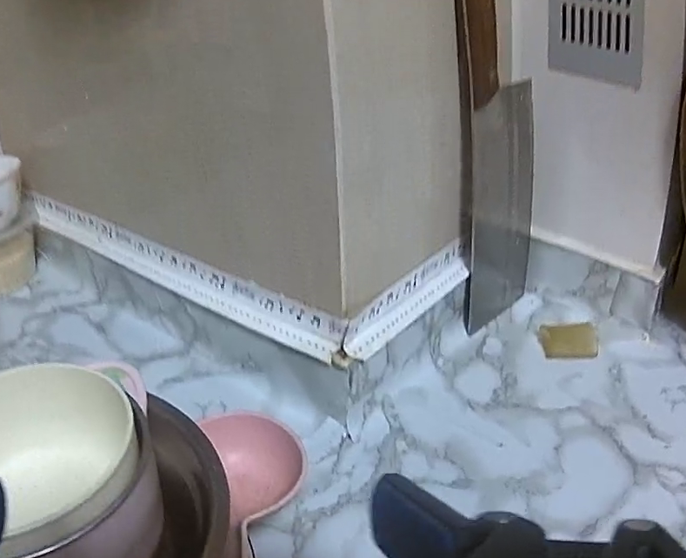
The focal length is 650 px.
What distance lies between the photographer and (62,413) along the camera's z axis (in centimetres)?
28.6

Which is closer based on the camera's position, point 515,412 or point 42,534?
point 42,534

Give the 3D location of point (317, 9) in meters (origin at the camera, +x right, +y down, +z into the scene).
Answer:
(-0.008, -0.140, 0.318)

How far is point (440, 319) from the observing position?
19.55 inches

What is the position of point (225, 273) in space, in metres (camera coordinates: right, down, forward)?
(-0.087, -0.004, 0.474)

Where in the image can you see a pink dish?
(256,450)

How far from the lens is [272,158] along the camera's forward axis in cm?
38.9

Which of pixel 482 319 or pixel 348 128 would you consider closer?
pixel 348 128

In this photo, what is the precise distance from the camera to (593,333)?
500 millimetres

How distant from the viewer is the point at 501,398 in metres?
0.46

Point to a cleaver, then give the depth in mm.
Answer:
(496,207), 497 mm

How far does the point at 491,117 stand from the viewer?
45.7cm

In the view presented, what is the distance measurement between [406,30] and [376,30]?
0.03 meters

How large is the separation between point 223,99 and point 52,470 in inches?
9.63

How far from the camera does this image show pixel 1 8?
51.8cm

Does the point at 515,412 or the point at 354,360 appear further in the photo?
the point at 515,412

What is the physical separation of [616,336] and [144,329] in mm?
408

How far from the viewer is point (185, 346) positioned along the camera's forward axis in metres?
0.51

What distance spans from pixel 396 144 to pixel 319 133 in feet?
0.21
